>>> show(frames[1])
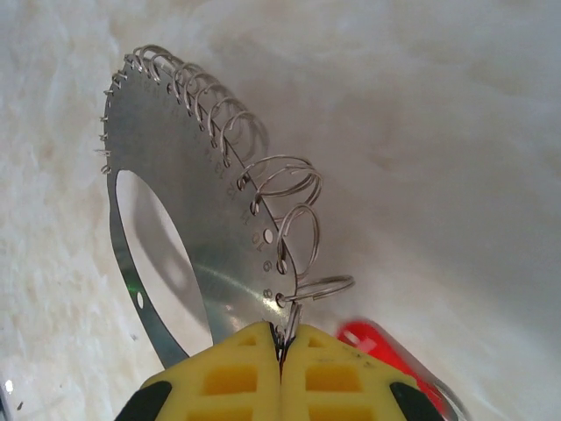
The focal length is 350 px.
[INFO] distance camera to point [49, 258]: 26.3 centimeters.
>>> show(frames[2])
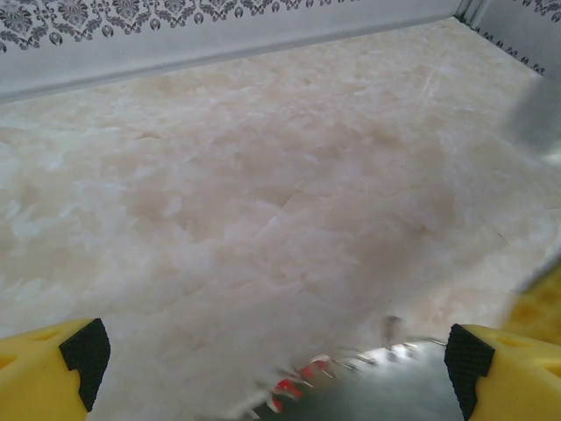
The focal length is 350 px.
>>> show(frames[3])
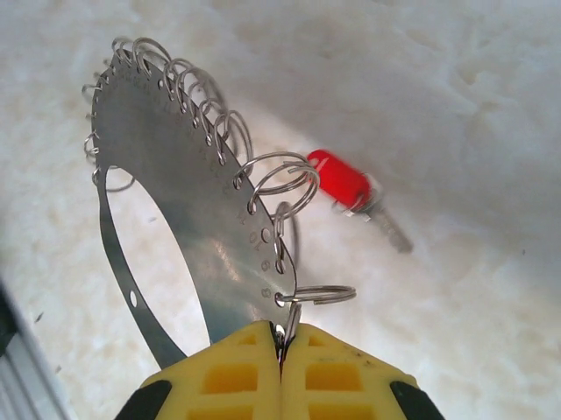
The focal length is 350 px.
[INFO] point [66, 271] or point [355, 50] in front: Point [355, 50].
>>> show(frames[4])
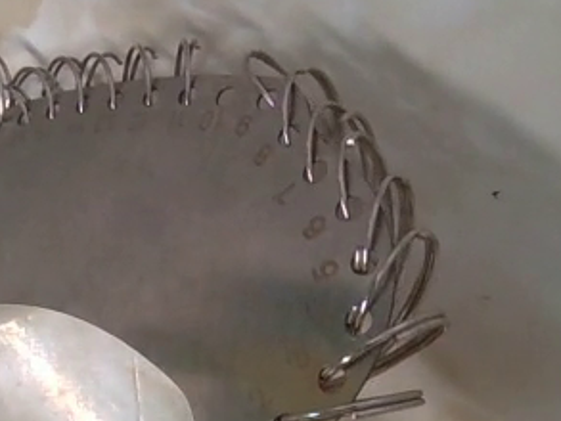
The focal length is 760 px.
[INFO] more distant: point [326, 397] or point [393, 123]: Point [393, 123].
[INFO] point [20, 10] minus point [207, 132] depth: 2.9 centimeters.
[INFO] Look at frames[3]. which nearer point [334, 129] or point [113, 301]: Point [334, 129].
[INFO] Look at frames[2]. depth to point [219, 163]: 37.2 centimeters.
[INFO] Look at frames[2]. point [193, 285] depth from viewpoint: 28.9 centimeters.
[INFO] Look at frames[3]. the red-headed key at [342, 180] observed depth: 20.5 centimeters.
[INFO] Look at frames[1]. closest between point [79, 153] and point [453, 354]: Point [453, 354].
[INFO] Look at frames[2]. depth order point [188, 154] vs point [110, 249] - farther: Point [188, 154].
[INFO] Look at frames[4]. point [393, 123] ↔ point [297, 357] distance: 5.1 centimeters.
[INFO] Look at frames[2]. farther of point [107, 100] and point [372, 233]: Point [107, 100].
